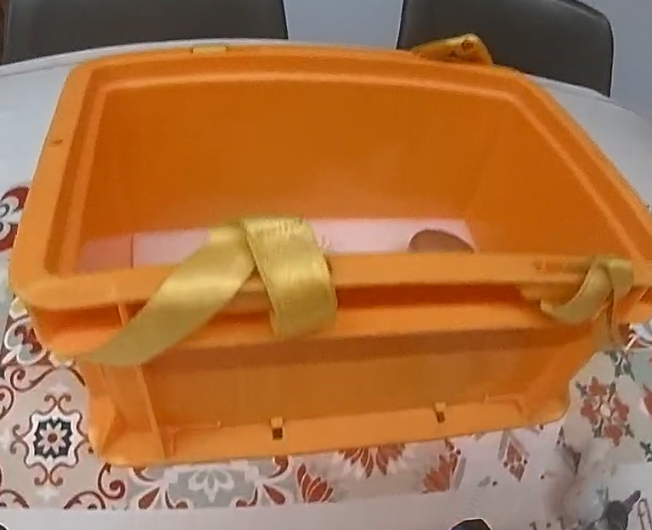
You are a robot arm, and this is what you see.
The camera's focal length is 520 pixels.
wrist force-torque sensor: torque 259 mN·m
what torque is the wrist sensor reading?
259 mN·m
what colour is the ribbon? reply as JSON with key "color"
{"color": "gold"}
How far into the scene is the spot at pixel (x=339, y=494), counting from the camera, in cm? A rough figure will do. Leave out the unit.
26
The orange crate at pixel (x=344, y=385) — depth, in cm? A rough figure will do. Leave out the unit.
25
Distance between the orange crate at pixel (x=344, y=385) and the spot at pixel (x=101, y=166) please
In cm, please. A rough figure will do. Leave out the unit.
16
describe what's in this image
An orange plastic crate with gold ribbon tied on its rim sits on a table with a patterned covering, with dark chairs behind it.
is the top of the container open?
Yes, the top is open.
